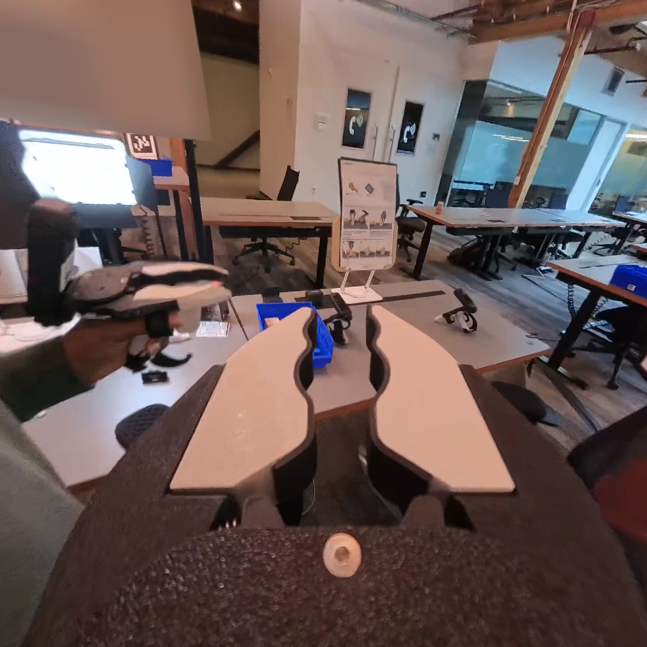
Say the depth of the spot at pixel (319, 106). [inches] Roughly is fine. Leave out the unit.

195

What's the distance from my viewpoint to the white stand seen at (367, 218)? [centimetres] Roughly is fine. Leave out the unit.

142

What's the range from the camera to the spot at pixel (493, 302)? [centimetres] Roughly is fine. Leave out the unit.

346

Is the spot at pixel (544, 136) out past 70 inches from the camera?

yep

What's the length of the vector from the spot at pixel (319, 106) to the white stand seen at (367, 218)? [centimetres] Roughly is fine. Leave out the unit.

454

